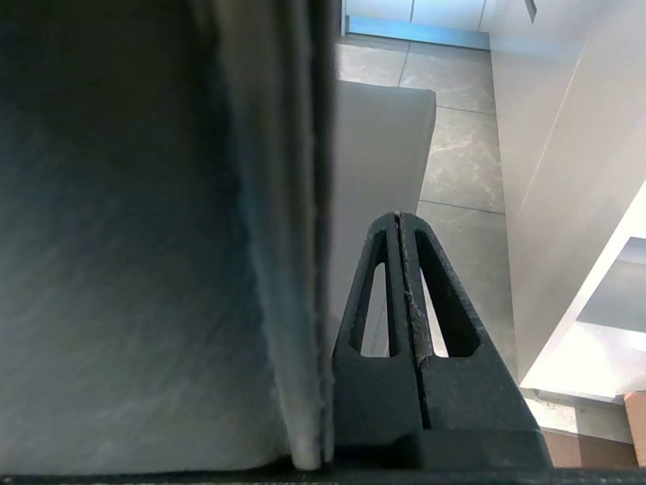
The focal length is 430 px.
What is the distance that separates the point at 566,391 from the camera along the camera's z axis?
656 mm

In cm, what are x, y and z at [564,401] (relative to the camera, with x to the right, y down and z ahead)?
(46.2, 30.6, 79.1)

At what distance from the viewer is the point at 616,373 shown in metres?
0.656

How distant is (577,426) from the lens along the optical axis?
76.1 centimetres

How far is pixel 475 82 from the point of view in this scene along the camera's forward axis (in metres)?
1.777

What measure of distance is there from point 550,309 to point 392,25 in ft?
6.036

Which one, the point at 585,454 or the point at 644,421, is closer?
the point at 644,421

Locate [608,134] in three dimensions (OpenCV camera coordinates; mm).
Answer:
(406, -154, 581)

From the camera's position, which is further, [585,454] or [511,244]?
[511,244]

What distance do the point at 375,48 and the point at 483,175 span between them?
1016 millimetres

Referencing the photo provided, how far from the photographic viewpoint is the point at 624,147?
529 mm

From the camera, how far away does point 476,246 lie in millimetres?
1099

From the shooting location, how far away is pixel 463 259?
1.058 m

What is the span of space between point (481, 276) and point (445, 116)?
0.775 m

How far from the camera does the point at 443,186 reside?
4.198 feet

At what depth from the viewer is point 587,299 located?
0.565 metres

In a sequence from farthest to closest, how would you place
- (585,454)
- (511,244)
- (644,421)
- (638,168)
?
1. (511,244)
2. (585,454)
3. (644,421)
4. (638,168)

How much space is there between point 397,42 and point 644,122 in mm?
1789

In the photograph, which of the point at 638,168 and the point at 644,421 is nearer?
the point at 638,168

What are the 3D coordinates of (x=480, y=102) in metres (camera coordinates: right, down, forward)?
(0.619, -0.552, 1.664)

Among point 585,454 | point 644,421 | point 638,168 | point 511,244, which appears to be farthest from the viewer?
point 511,244

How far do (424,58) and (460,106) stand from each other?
451mm

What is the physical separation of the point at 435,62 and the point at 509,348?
147.5 centimetres
